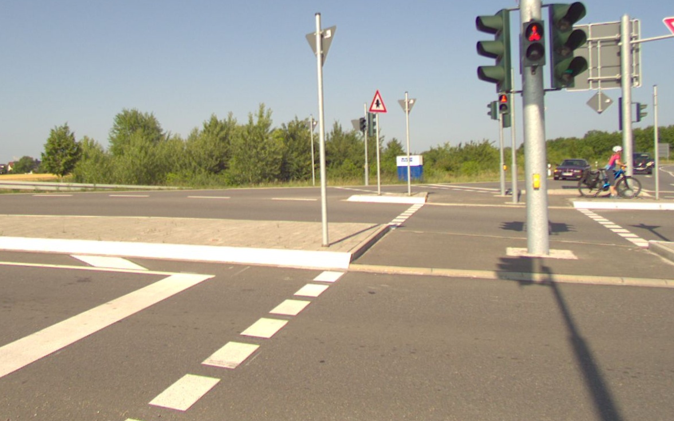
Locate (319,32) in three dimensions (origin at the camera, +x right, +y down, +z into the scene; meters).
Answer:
(-0.26, -2.47, 8.03)

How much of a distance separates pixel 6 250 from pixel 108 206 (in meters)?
8.01

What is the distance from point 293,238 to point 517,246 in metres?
3.39

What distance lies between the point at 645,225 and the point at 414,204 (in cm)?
658

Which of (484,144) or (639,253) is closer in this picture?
(639,253)

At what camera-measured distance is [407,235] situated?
10.6 meters

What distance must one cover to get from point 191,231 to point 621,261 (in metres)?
6.32

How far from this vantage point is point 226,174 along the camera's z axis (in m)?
38.3

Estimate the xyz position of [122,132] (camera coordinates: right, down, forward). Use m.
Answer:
(-27.77, -9.77, 70.62)

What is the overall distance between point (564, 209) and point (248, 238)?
1088cm

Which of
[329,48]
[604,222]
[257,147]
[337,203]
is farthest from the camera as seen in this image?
[257,147]

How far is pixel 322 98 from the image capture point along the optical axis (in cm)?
801

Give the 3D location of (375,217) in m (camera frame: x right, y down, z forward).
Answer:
(0.88, 0.14, 14.22)

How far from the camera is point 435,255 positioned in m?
8.32

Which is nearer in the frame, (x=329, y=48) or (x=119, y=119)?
(x=329, y=48)

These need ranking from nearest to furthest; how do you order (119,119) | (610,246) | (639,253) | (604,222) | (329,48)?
1. (329,48)
2. (639,253)
3. (610,246)
4. (604,222)
5. (119,119)

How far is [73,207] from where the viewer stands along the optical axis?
1595 centimetres

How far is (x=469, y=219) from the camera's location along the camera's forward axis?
44.3 feet

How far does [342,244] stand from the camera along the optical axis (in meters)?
8.39

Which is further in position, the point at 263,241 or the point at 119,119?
the point at 119,119

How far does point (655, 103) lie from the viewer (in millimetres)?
17975

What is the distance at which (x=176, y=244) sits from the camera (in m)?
8.30

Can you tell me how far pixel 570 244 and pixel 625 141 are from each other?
44.2 ft
